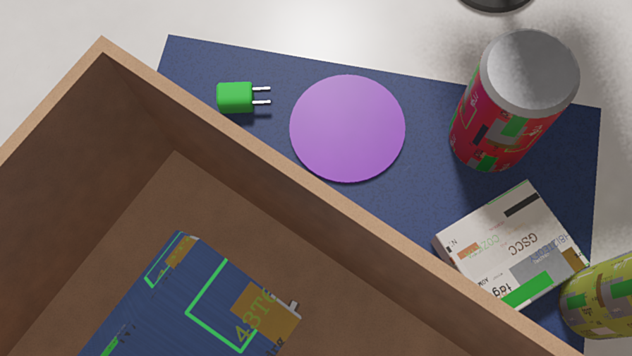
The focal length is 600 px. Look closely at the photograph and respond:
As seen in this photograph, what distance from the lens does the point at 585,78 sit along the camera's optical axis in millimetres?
525

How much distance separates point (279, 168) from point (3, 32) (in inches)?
14.80

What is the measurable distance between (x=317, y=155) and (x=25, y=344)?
0.899 ft

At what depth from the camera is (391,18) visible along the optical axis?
1.801 ft

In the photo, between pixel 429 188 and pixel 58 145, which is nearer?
pixel 58 145

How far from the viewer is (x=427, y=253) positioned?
312mm

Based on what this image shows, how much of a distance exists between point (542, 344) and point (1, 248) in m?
0.324

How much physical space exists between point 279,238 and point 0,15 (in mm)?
342

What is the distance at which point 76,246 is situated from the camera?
0.462 m

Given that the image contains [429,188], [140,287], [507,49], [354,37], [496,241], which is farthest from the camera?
[354,37]

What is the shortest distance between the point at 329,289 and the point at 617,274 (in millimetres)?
205

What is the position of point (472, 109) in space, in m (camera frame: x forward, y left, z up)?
(0.429, -0.112, 0.049)

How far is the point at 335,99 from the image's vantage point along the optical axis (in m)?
0.521

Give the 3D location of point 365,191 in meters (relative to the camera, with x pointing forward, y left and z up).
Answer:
(0.500, -0.041, -0.011)

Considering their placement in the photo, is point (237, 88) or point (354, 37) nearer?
point (237, 88)

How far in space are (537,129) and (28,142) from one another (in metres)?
0.324

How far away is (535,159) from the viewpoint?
504 millimetres

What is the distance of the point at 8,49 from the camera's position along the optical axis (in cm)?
55.1

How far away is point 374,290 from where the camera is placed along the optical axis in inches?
18.58

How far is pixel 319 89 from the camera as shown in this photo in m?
0.525

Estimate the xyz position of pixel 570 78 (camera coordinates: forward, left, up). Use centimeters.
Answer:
(39.2, -16.7, 6.5)

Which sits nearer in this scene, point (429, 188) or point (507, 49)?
point (507, 49)

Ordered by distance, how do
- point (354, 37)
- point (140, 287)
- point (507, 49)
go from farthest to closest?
point (354, 37) > point (507, 49) > point (140, 287)
